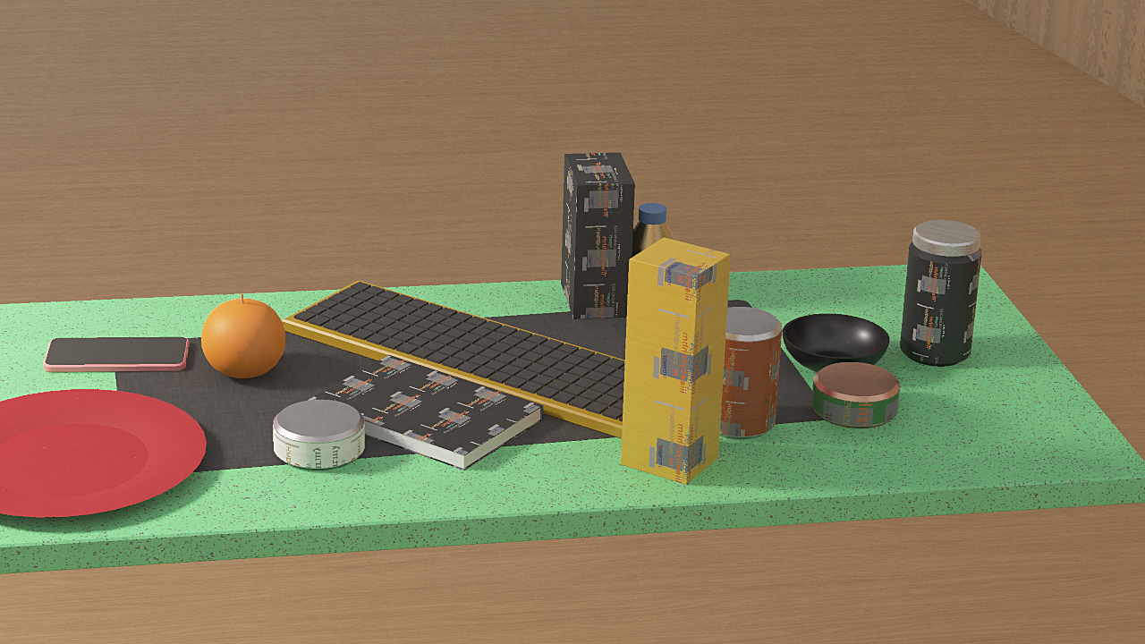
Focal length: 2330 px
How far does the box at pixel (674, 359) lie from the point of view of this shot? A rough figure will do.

210 cm

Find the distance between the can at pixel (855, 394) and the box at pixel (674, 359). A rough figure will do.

23 cm

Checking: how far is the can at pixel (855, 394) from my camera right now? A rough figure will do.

225 cm

